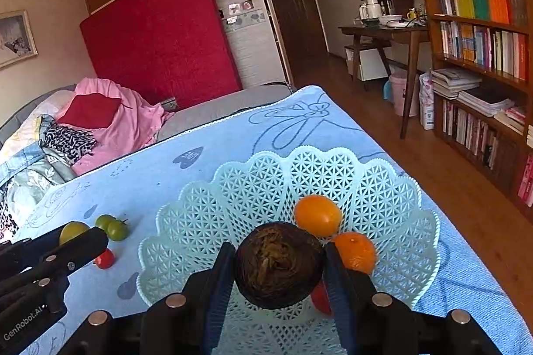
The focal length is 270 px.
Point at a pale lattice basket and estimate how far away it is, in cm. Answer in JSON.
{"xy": [247, 195], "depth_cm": 27.3}
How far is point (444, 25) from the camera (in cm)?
120.3
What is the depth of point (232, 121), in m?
0.562
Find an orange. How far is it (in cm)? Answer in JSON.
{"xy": [317, 214], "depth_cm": 22.7}
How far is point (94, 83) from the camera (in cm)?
183.2
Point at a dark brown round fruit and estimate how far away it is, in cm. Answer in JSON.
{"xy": [280, 258], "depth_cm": 10.6}
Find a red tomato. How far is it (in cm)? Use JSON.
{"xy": [104, 262], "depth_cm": 27.5}
